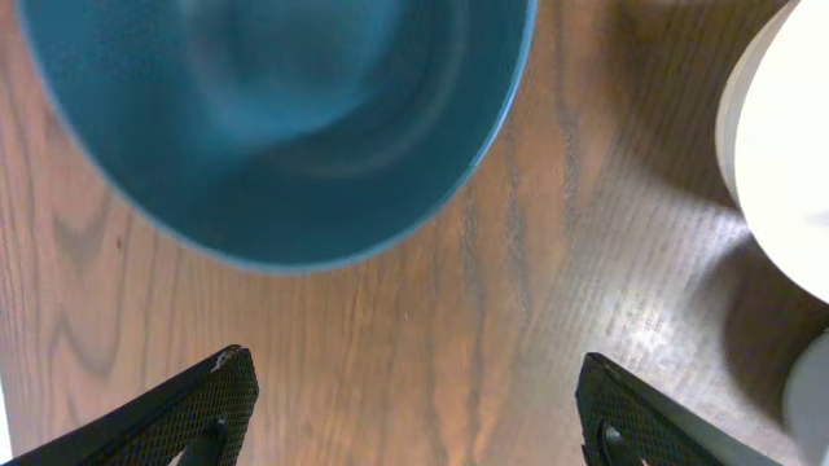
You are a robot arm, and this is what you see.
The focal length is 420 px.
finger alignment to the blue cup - 59 millimetres to the left / 37 millimetres up
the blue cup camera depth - 197 millimetres
